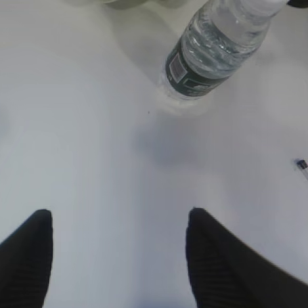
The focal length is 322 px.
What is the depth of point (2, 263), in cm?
8.2
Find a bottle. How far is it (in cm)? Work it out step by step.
Position in the image: (213, 49)
Opposite edges: (189, 23), (246, 60)
Span in the image = √((246 − 189)² + (60 − 23)²) = 68 px
True span ≈ 5.7 cm
Depth = focal length × true span ÷ span in the image = 322 × 5.7 ÷ 68 = 27.0 cm
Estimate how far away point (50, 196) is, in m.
0.335
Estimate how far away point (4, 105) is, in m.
0.344
